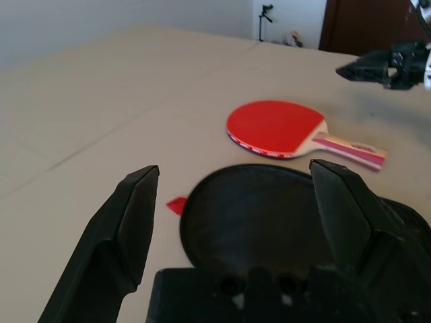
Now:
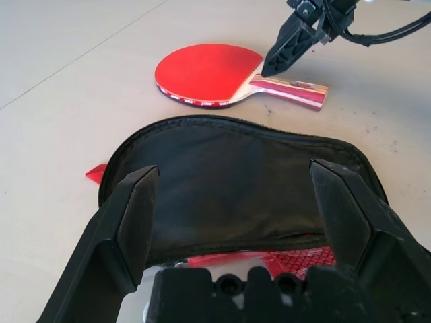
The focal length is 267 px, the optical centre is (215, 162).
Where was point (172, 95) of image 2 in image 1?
[241, 144]
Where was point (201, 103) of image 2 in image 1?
[268, 154]
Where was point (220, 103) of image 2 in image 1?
[285, 156]
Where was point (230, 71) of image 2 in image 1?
[295, 127]
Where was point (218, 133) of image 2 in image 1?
[282, 183]
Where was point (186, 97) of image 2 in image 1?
[254, 147]
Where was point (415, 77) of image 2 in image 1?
out of view
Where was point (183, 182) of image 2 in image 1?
[250, 223]
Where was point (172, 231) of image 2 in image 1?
[239, 264]
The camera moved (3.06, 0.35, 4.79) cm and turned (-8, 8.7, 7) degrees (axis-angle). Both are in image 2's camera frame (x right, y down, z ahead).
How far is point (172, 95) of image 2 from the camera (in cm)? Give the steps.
In image 1: (241, 144)
Lens distortion: small
Corrected for the turn = (241, 144) rotated by (8, -8.7, -7) degrees = (196, 105)
Disparity in x = 196 - 172 = 24 px
Pixels from centre = 196 - 215 = -19 px
Depth = (focal length × move right - pixels from centre × move ahead) / disparity = (267 × 3.06 - (-19) × 4.79) / 24 = (817.02 - (-91.01)) / 24 = 908.03 / 24 = 37.8 cm
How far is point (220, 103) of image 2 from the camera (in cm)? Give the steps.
In image 1: (285, 156)
Lens distortion: small
Corrected for the turn = (285, 156) rotated by (8, -8.7, -7) degrees = (240, 113)
Disparity in x = 240 - 220 = 20 px
Pixels from centre = 240 - 215 = 25 px
Depth = (focal length × move right - pixels from centre × move ahead) / disparity = (267 × 3.06 - 25 × 4.79) / 20 = (817.02 - 119.75) / 20 = 697.27 / 20 = 34.9 cm
